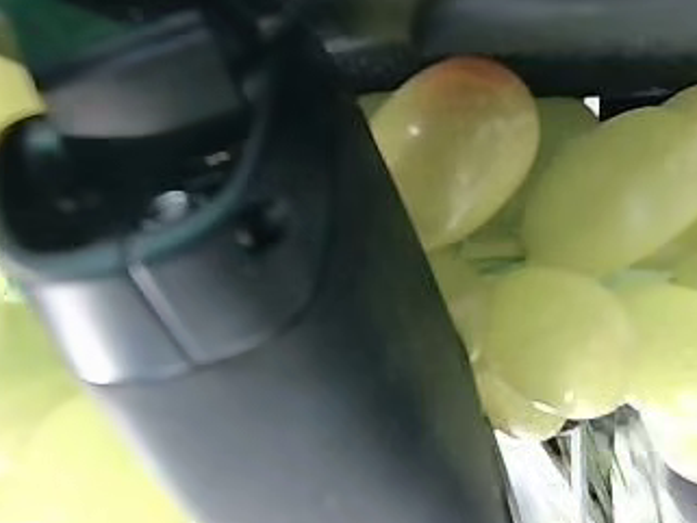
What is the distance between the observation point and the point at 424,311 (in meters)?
0.08

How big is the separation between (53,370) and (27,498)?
0.02 metres

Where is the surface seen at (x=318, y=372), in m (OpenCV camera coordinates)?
(-0.003, 0.011, 0.067)

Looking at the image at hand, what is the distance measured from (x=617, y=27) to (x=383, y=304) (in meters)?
0.04

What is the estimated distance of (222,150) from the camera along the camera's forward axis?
0.209 feet

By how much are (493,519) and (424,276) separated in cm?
4.1

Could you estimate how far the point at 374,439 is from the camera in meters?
0.07

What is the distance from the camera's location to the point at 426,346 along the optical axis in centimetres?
7.7

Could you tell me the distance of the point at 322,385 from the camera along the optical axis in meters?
0.07

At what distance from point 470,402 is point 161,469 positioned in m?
0.04

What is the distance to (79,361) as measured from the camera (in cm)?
6.7

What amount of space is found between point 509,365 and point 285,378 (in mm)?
38

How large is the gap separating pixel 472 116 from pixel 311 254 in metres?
0.04

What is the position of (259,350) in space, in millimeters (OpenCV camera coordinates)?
(-8, 8, 64)

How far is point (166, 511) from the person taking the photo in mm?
88

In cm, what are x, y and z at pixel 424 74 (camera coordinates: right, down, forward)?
(1.0, -2.3, 8.3)

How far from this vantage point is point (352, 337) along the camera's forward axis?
68 millimetres

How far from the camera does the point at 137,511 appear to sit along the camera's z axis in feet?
0.28
